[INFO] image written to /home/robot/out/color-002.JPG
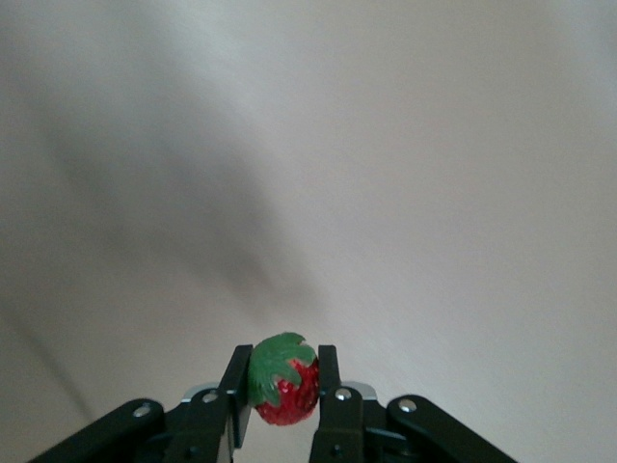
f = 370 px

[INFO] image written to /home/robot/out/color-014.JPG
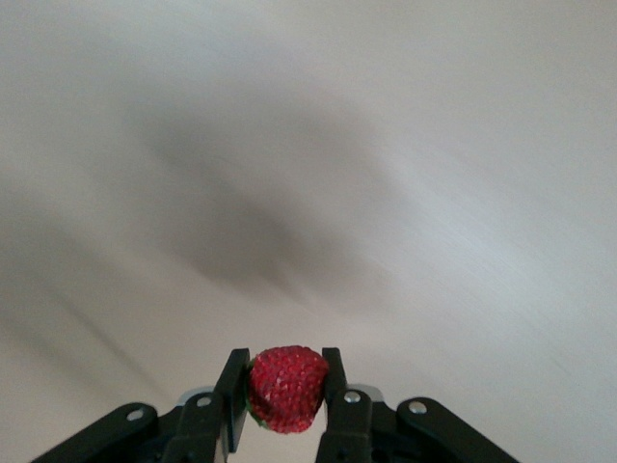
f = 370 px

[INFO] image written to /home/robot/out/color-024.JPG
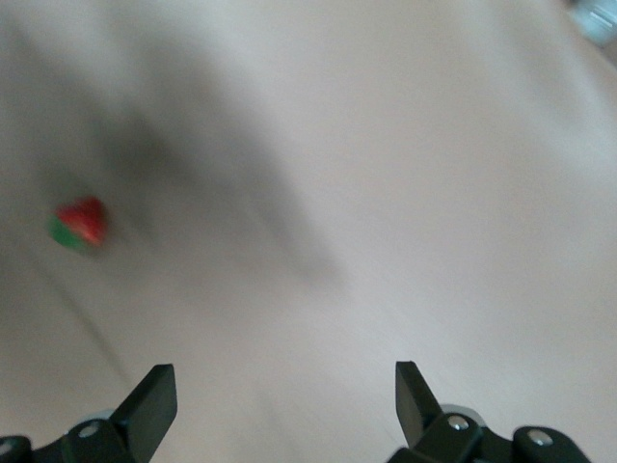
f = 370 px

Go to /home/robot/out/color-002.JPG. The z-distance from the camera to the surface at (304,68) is 24.8 cm.
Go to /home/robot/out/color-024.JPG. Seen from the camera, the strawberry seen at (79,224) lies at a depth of 26.2 cm.
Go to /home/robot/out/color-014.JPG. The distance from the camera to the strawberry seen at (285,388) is 13.0 cm.
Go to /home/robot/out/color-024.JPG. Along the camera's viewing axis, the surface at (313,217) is 27.4 cm out.
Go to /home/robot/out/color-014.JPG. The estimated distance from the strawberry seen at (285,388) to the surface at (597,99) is 20.9 cm.
